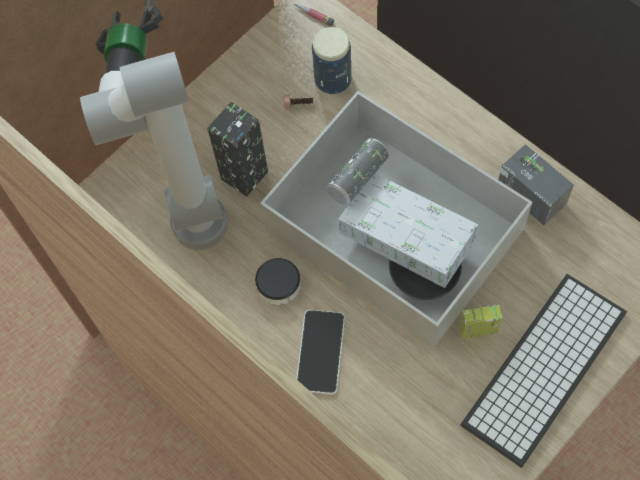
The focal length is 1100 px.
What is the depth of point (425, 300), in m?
2.07
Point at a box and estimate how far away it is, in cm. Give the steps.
Location: (408, 229)
Opposite edges: (353, 200), (464, 257)
Size in the image = √((464 - 353)² + (257 - 200)²) = 125 px
Actual size ≈ 23.3 cm
Distance from the camera = focal length · actual size / size in the image = 1100 · 23.3 / 125 = 205.0 cm
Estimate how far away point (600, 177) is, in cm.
261.0
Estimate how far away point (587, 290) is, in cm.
204.7
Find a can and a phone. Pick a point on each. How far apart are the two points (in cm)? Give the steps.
Can: pixel (278, 281), depth ≈ 206.0 cm
Phone: pixel (321, 351), depth ≈ 202.9 cm
Gap in the image plane ≈ 15.1 cm
Depth gap = 206.0 - 202.9 = 3.1 cm
Distance = √(gap in the image plane² + depth gap²) = √(15.1² + 3.1²) = 15.4 cm
